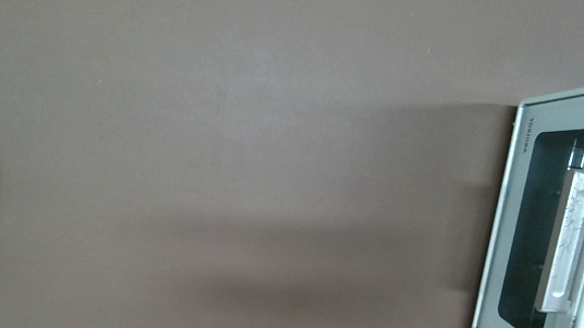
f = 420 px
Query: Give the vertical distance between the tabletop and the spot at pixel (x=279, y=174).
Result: 0.000 metres.
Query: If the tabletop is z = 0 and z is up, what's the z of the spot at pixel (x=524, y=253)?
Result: 0.101 metres.
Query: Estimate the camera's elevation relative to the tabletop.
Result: 0.555 metres.
